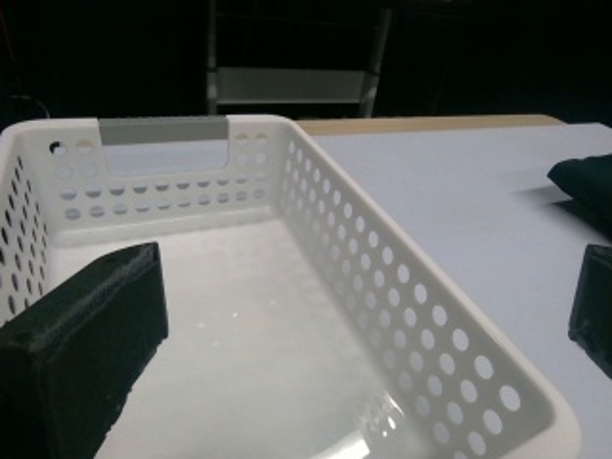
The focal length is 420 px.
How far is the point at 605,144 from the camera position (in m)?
0.602

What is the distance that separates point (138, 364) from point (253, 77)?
181.7 cm

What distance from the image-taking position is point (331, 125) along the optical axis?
0.575 meters

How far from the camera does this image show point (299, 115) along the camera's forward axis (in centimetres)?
234.5

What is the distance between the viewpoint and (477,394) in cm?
15.9

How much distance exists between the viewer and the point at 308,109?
2.343m

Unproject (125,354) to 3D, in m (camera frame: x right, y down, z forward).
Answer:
(-0.032, 0.022, 0.075)

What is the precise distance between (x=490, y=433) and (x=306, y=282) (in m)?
0.149

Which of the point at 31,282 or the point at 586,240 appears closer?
the point at 31,282

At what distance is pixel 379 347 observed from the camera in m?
0.220

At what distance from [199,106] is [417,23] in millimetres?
1323

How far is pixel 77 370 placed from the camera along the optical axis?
2.46 inches

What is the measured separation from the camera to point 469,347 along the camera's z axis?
6.35 inches

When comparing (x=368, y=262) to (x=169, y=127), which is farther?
(x=169, y=127)

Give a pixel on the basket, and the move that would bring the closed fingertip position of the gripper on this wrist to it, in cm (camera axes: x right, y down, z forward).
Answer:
[308, 287], offset (-1.4, 3.1, 16.1)

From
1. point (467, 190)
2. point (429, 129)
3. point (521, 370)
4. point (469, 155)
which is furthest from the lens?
point (429, 129)

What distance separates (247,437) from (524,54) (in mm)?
1779

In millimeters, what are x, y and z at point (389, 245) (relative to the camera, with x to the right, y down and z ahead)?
(42, 8, 206)
